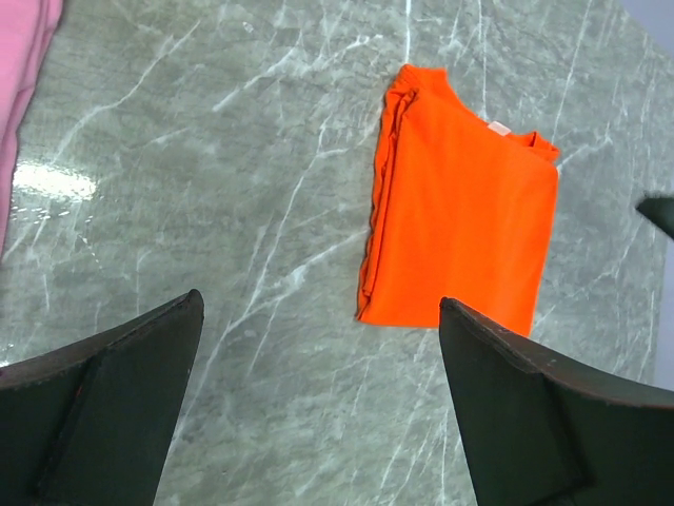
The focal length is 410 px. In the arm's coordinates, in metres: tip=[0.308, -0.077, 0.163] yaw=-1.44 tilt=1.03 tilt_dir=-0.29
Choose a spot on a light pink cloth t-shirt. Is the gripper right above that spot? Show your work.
Light pink cloth t-shirt: at (28, 21)
Where the gripper would land: (200, 283)
Offset right in the image ≈ -0.095 m
Offset up in the image ≈ 0.132 m
Image right, in the arm's axes = (cos(yaw), sin(yaw)) = (cos(-1.44), sin(-1.44)) = (0.130, -0.991)
Image up, in the arm's axes = (-sin(yaw), cos(yaw)) = (0.991, 0.130)
Move = offset right * image right + offset up * image up = -0.095 * (0.130, -0.991) + 0.132 * (0.991, 0.130) = (0.118, 0.111) m
Goal = tip + move = (0.308, -0.077) + (0.118, 0.111) = (0.426, 0.034) m
Distance to move = sqrt(0.118^2 + 0.111^2) = 0.162 m
Lined up (within 0.02 m)? 0.162 >= 0.02, so no
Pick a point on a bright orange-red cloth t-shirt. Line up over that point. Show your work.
Bright orange-red cloth t-shirt: at (464, 192)
Where the gripper would land: (200, 283)
Offset right in the image ≈ 0.234 m
Offset up in the image ≈ 0.081 m
Image right, in the arm's axes = (cos(yaw), sin(yaw)) = (cos(-1.44), sin(-1.44)) = (0.130, -0.991)
Image up, in the arm's axes = (-sin(yaw), cos(yaw)) = (0.991, 0.130)
Move = offset right * image right + offset up * image up = 0.234 * (0.130, -0.991) + 0.081 * (0.991, 0.130) = (0.111, -0.221) m
Goal = tip + move = (0.308, -0.077) + (0.111, -0.221) = (0.419, -0.298) m
Distance to move = sqrt(0.111^2 + (-0.221)^2) = 0.247 m
Lined up before moving (within 0.02 m)? 0.247 >= 0.02, so no
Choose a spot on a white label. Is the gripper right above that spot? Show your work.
White label: at (495, 125)
Where the gripper would land: (200, 283)
Offset right in the image ≈ 0.300 m
Offset up in the image ≈ 0.160 m
Image right, in the arm's axes = (cos(yaw), sin(yaw)) = (cos(-1.44), sin(-1.44)) = (0.130, -0.991)
Image up, in the arm's axes = (-sin(yaw), cos(yaw)) = (0.991, 0.130)
Move = offset right * image right + offset up * image up = 0.300 * (0.130, -0.991) + 0.160 * (0.991, 0.130) = (0.198, -0.277) m
Goal = tip + move = (0.308, -0.077) + (0.198, -0.277) = (0.506, -0.354) m
Distance to move = sqrt(0.198^2 + (-0.277)^2) = 0.340 m
Lined up (within 0.02 m)? 0.340 >= 0.02, so no
